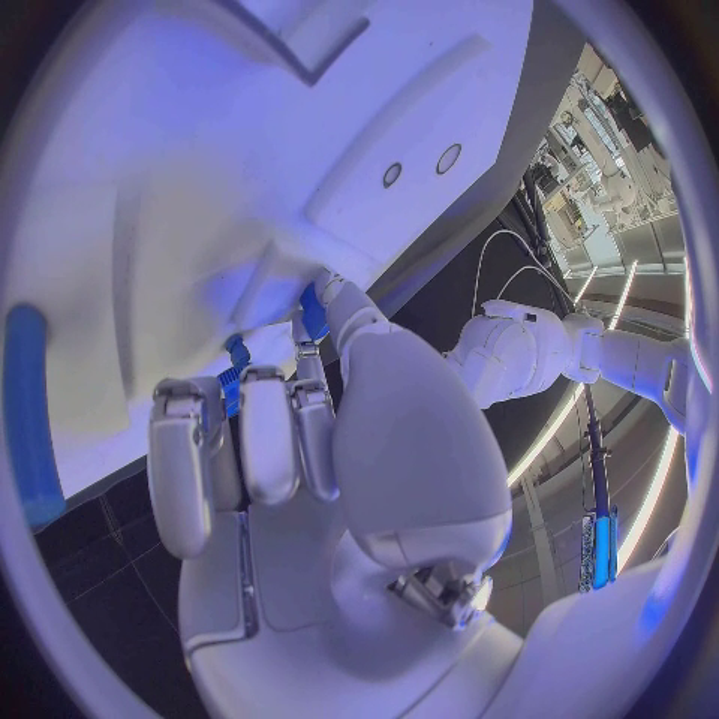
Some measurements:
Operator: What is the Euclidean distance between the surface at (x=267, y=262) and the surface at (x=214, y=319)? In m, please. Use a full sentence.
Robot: The Euclidean distance from the surface at (x=267, y=262) to the surface at (x=214, y=319) measures 0.040 m.
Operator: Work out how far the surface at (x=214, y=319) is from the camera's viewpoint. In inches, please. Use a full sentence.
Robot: In this image, the depth of the surface at (x=214, y=319) is roughly 3.8 in.
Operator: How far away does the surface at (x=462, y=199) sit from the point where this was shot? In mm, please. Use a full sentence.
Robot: The range from the camera to the surface at (x=462, y=199) is 189 mm.
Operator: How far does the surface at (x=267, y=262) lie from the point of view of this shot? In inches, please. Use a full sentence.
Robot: Looking through the camera, the surface at (x=267, y=262) is about 3.6 in away.
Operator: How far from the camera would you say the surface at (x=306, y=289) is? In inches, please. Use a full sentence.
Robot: In this image, the depth of the surface at (x=306, y=289) is roughly 5.2 in.
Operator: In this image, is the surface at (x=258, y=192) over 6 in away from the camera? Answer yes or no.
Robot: No
